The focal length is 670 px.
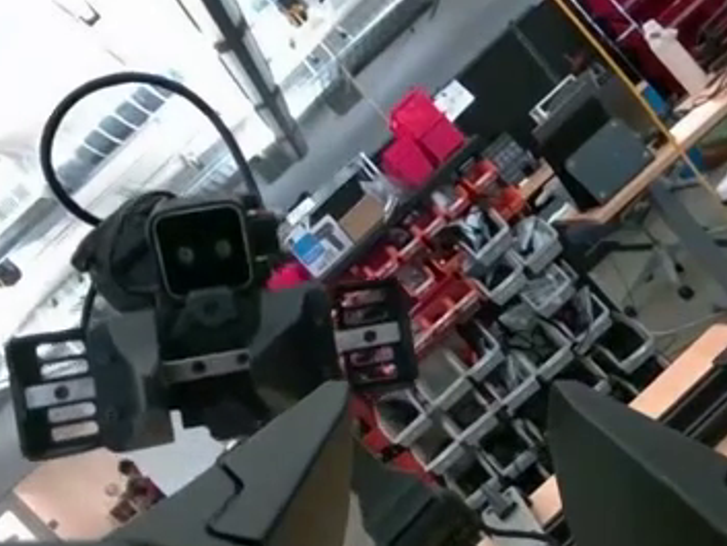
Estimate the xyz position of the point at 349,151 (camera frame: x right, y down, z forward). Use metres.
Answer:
(-0.101, -0.902, 4.998)

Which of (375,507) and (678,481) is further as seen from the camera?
(375,507)

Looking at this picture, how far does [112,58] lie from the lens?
13.039 feet

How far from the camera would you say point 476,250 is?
7.210 ft

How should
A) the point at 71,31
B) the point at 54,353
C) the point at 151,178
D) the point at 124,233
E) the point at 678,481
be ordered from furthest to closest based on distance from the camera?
the point at 151,178
the point at 71,31
the point at 124,233
the point at 54,353
the point at 678,481

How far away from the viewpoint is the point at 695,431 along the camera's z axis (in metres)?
0.597

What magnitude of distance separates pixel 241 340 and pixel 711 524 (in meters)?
0.265

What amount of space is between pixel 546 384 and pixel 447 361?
0.339 m

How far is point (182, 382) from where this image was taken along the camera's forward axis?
0.298 metres

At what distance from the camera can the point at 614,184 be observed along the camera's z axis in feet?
7.174

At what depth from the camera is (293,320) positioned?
0.290m

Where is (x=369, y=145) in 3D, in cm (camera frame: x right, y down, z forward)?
(5.2, -94.7, 498.9)

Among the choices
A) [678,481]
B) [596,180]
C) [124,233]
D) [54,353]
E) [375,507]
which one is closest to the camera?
[678,481]

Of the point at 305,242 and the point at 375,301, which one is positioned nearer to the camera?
the point at 375,301

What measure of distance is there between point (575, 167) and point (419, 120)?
0.546 m

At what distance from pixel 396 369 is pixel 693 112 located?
2.307 metres

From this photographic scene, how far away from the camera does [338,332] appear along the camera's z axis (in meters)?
0.324

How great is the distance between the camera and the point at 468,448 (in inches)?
86.01

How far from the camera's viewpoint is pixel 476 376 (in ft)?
7.280

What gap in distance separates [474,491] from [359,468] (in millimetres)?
1705

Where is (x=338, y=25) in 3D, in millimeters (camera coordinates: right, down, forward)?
(-173, -1784, 4862)

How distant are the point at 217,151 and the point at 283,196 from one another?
57.4 centimetres

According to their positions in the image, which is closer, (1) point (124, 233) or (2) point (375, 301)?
(2) point (375, 301)
